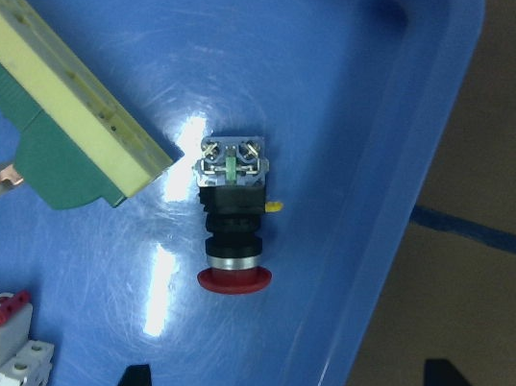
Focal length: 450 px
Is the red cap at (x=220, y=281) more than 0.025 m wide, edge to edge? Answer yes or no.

no

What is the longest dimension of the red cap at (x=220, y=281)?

about 0.036 m

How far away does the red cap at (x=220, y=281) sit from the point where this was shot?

about 0.221 m

